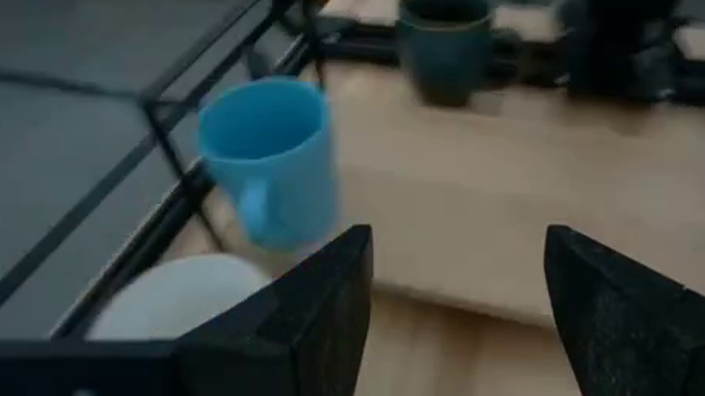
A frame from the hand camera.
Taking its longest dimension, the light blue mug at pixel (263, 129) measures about 11.9 cm.
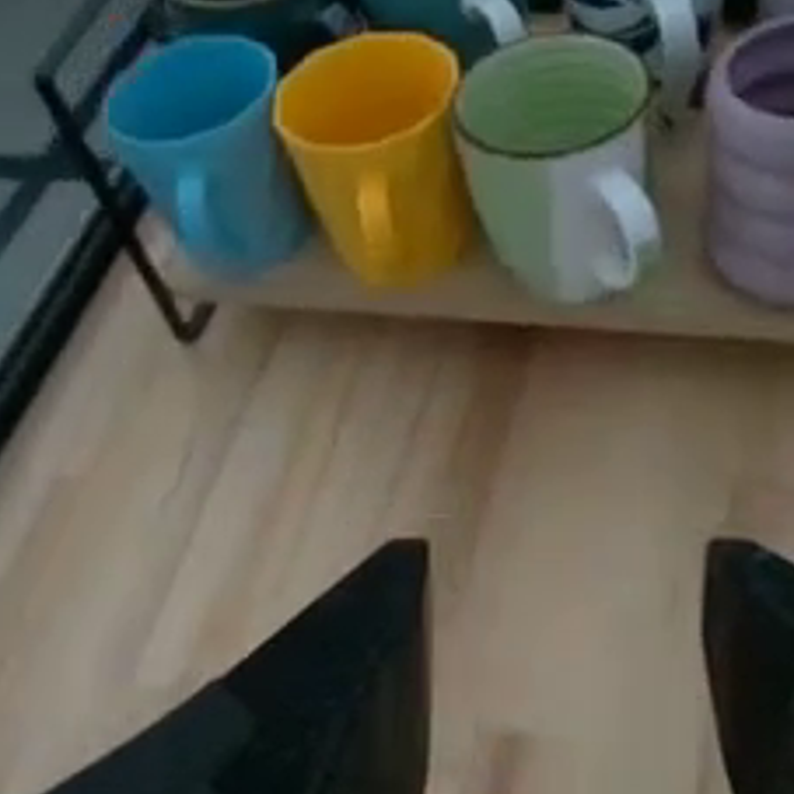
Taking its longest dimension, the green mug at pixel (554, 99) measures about 11.9 cm.
